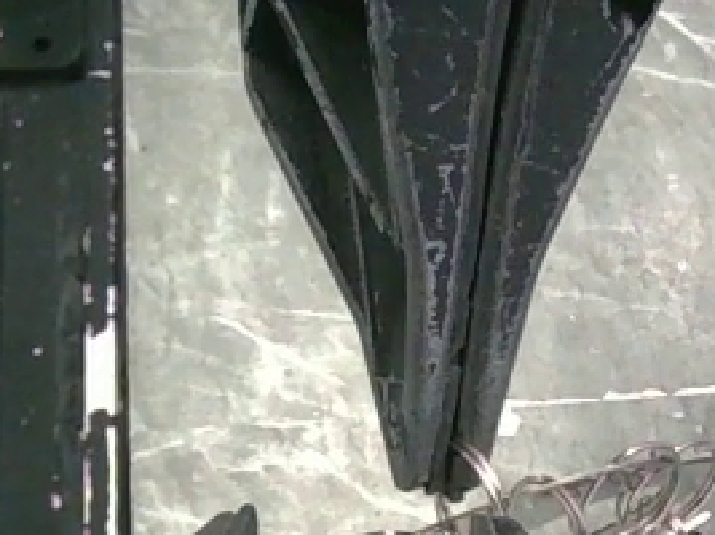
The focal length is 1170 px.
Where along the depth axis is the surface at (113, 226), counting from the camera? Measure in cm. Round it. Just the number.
43
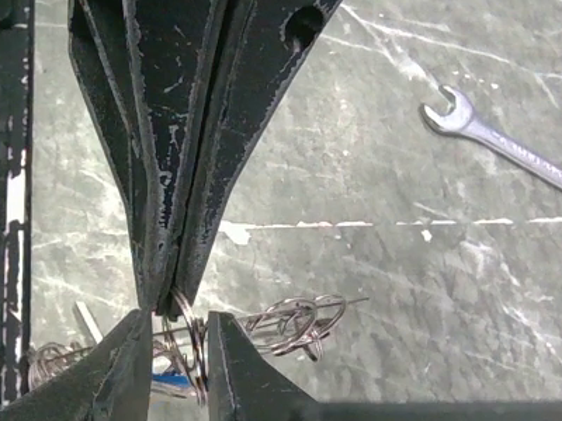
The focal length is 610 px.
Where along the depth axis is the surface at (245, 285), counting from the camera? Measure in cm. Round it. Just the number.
38
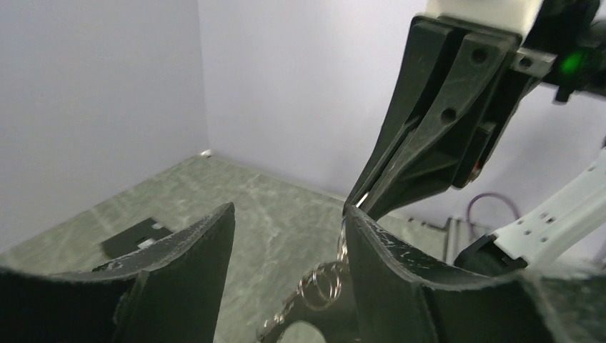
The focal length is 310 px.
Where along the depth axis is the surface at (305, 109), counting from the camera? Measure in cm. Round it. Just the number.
77
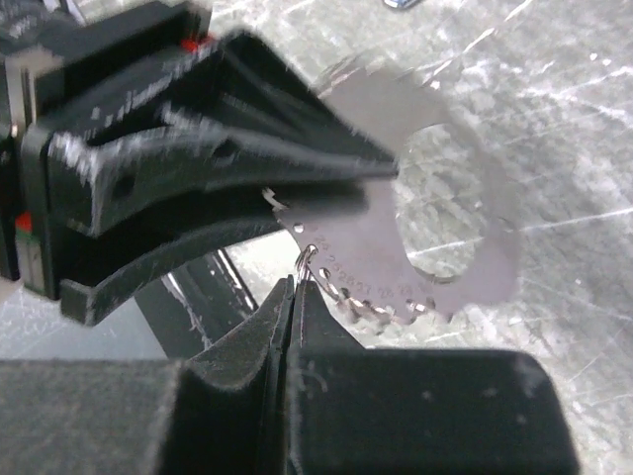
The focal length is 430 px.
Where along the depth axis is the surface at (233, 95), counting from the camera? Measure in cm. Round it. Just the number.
15
